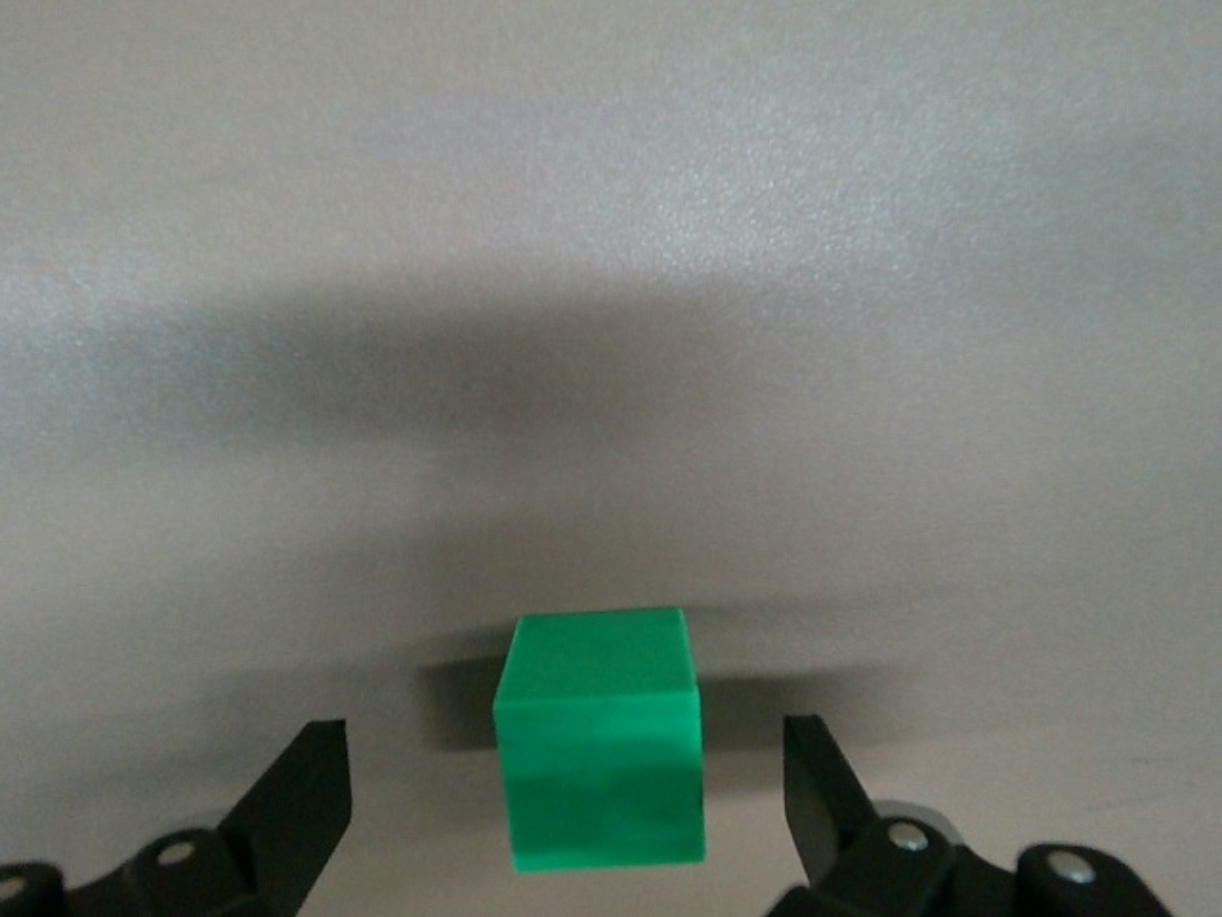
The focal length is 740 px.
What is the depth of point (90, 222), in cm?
13.5
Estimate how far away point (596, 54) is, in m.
0.128
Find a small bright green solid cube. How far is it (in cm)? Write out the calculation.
Pixel: (596, 711)
Edges: (591, 614), (606, 866)
Span in the image = sqrt((606 - 591)**2 + (866 - 614)**2) = 252 px
Actual span ~ 4.5 cm
Depth = focal length * actual span / span in the image = 740 * 4.5 / 252 = 13.2 cm
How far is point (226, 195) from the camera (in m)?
0.134
